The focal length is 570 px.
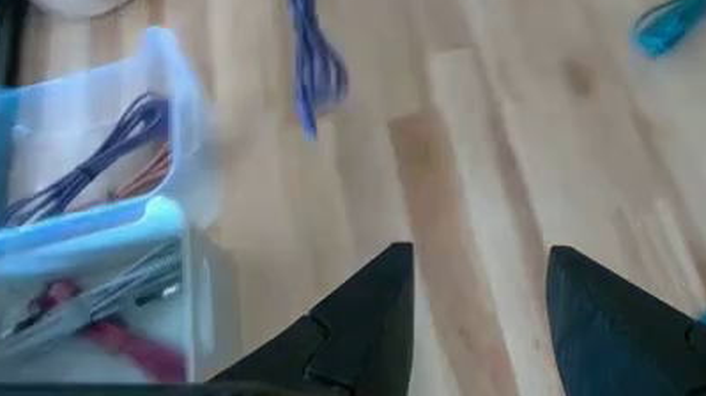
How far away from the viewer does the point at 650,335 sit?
2.63 inches

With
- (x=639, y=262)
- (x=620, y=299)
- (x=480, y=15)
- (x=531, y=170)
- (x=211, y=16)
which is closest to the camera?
(x=620, y=299)

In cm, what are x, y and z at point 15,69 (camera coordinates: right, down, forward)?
(-31.0, -12.0, 57.5)

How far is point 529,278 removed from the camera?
37.5 centimetres

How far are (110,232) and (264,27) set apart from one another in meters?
0.224

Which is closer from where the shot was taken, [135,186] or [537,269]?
[537,269]

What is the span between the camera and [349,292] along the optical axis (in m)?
0.085

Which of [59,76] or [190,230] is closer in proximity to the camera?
[190,230]

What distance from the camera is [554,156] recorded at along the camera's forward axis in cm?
40.3

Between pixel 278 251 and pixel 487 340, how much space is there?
0.164m

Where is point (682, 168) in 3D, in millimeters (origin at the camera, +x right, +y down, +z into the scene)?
(231, -20, 374)

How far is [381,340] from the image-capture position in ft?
0.233

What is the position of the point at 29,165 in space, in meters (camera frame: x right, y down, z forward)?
(-0.269, -0.028, 0.521)

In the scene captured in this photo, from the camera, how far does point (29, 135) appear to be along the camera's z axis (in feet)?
1.741

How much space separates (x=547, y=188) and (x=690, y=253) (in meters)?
0.104

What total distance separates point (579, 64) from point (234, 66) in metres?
0.291

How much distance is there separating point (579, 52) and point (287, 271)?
11.03 inches

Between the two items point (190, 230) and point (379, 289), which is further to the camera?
point (190, 230)

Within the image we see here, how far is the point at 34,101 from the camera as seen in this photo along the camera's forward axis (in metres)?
0.518

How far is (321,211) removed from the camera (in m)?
0.436

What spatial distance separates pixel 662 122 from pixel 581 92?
0.208ft

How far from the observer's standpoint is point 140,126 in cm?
49.6

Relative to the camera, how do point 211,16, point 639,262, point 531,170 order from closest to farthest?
1. point 639,262
2. point 531,170
3. point 211,16
